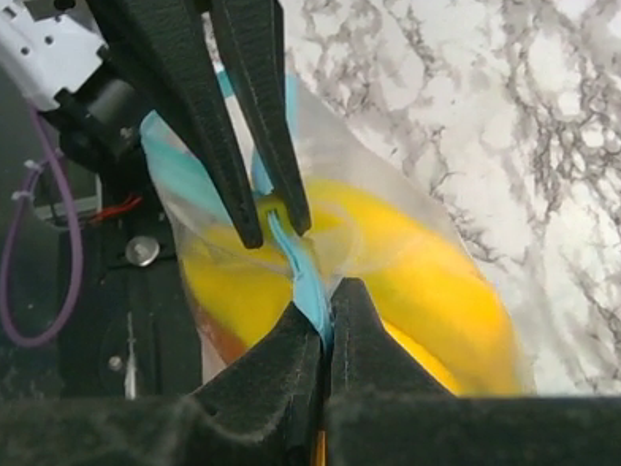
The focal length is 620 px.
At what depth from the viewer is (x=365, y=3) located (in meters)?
0.685

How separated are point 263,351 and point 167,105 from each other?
0.320 feet

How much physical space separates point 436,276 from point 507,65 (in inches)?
19.64

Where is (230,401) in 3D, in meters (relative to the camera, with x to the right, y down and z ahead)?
(-0.010, 0.021, 0.078)

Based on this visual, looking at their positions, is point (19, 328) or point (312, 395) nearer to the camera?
point (312, 395)

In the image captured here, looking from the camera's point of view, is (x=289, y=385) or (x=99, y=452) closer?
(x=99, y=452)

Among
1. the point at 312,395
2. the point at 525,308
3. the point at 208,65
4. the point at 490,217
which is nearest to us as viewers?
the point at 312,395

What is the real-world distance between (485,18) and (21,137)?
0.505 meters

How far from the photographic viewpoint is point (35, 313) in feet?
1.872

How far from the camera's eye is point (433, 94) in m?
0.623

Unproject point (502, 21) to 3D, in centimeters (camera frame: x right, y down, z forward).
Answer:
(21.0, -23.1, 65.3)

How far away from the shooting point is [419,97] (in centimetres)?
62.4

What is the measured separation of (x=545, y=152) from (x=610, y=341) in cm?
18.8

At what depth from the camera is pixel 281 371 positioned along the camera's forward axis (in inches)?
3.51

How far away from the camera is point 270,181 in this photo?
0.526ft

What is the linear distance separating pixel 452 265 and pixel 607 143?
1.494 ft

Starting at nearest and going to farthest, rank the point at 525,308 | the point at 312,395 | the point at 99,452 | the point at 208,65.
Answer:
the point at 99,452
the point at 312,395
the point at 208,65
the point at 525,308

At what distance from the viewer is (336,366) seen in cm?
9.1

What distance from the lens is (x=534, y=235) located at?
54.6cm

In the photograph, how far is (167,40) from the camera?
5.40 inches

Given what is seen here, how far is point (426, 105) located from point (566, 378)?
0.957 feet

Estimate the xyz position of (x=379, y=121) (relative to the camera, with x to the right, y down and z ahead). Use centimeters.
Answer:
(7.0, -11.2, 61.7)

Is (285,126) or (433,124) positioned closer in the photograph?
(285,126)
